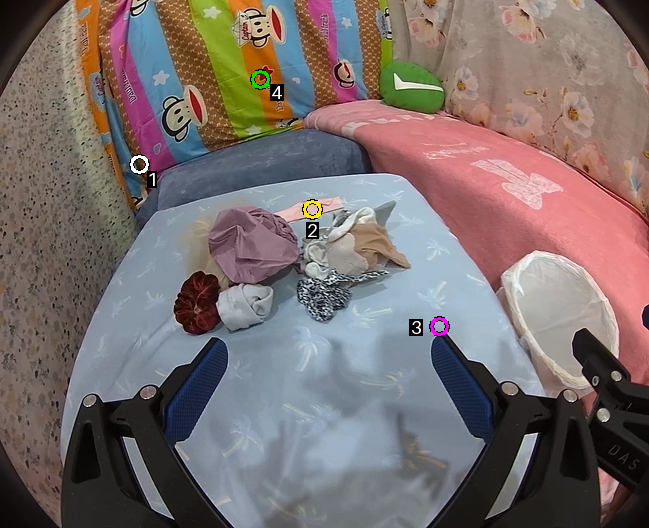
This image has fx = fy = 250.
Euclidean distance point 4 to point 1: 57.9 cm
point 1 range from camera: 69.5 cm
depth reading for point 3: 26.6 cm
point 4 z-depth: 76.1 cm
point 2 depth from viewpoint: 45.4 cm
